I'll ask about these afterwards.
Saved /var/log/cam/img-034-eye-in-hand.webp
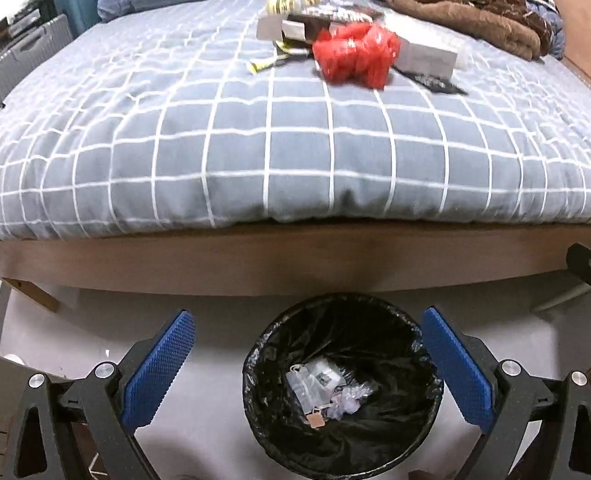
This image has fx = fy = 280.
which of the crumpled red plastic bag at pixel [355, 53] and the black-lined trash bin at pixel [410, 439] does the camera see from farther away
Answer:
The black-lined trash bin
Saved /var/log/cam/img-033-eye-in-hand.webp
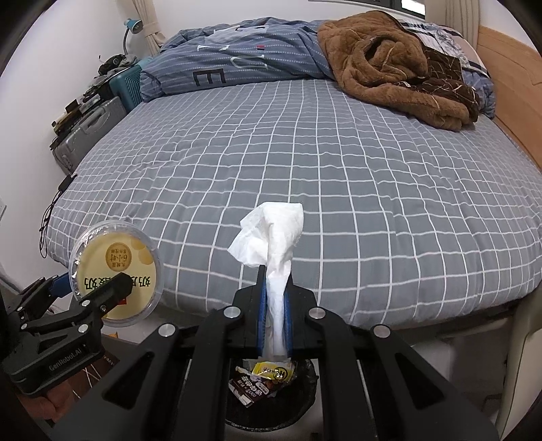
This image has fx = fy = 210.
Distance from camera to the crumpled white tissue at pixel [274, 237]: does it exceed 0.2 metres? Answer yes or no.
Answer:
No
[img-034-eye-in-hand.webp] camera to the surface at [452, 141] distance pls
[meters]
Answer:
Approximately 0.207 metres
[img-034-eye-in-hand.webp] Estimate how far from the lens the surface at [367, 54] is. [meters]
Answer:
Approximately 0.209 metres
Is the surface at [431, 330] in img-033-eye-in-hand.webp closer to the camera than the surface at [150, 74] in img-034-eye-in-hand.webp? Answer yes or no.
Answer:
No
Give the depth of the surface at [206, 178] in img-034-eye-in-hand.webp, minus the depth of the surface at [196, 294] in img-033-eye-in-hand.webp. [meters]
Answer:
-0.057 metres
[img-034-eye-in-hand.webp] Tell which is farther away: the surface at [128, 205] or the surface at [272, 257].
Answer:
The surface at [272, 257]
